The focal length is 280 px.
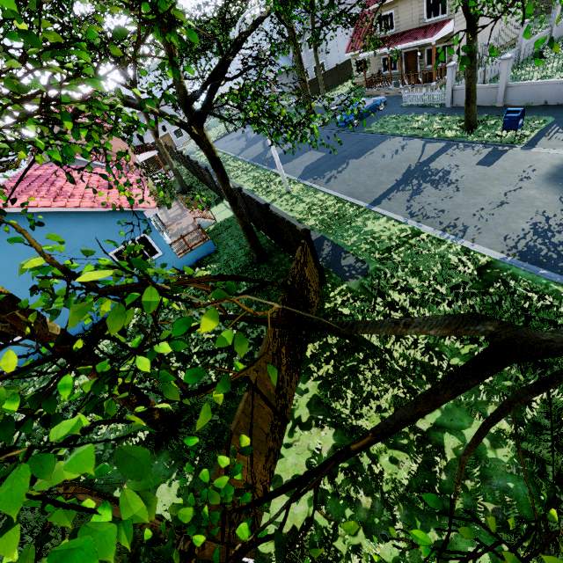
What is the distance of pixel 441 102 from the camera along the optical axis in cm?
1977

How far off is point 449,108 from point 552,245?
14825 millimetres

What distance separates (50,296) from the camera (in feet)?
7.77

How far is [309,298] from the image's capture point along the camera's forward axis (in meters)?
9.60

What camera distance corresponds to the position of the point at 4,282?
1223cm

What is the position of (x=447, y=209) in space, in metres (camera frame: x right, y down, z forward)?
(7.05, -3.05, 11.97)

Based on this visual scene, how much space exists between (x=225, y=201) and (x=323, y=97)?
49.2 ft

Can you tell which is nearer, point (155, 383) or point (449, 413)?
point (155, 383)

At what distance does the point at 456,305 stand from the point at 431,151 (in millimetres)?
11682

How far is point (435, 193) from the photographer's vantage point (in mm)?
13078

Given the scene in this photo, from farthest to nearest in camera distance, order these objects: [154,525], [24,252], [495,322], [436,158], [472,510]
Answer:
[436,158], [24,252], [472,510], [154,525], [495,322]

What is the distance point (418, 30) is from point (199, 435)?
3075 centimetres

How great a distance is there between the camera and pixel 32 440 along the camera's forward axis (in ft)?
34.7

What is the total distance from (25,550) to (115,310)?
130cm

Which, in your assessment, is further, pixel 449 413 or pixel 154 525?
pixel 449 413

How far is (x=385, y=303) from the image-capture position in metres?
9.50

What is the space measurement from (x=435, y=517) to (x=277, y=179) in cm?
1999

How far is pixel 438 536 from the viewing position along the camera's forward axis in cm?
522

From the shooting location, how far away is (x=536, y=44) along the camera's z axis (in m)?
3.09

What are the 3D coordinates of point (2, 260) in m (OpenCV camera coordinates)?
(-11.74, -0.87, 11.84)

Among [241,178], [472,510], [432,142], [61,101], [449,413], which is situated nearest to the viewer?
[61,101]

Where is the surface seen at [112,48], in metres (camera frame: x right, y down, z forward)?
(-1.43, -1.96, 2.37)
